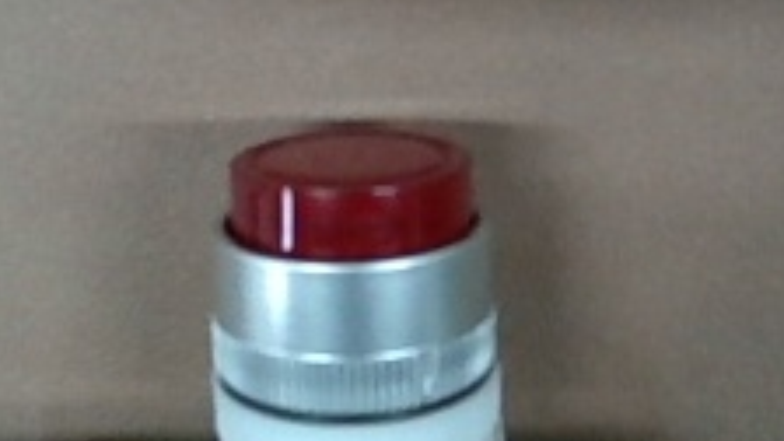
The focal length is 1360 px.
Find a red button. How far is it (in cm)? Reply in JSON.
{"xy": [337, 194], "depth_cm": 12.2}
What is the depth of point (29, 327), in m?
0.153
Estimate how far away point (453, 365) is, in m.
0.126
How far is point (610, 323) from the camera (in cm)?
15.3
